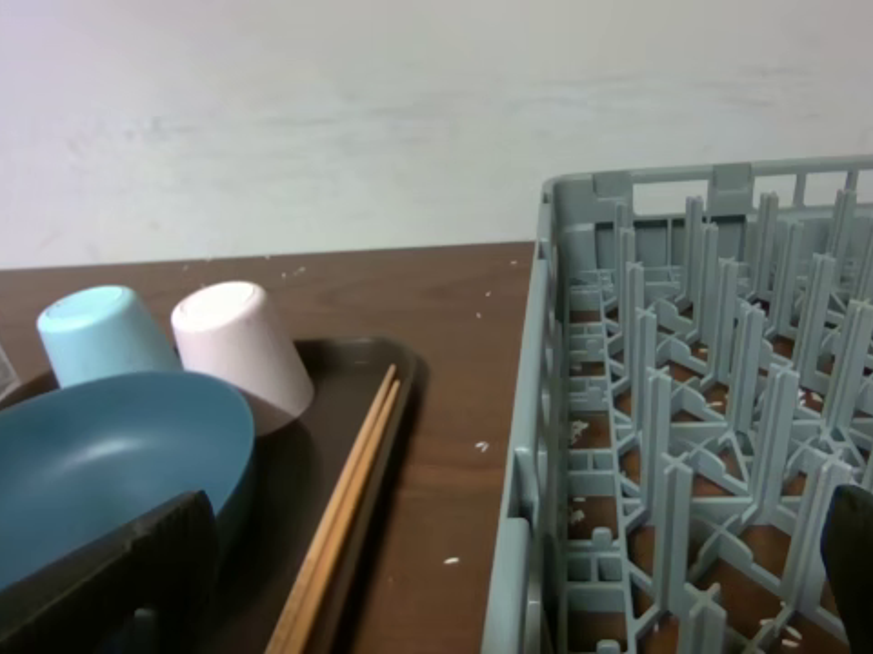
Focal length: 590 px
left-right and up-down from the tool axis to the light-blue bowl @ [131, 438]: left 24.3 cm / down 14.3 cm
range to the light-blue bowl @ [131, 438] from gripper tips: 36.1 cm
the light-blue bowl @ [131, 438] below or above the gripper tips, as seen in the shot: above
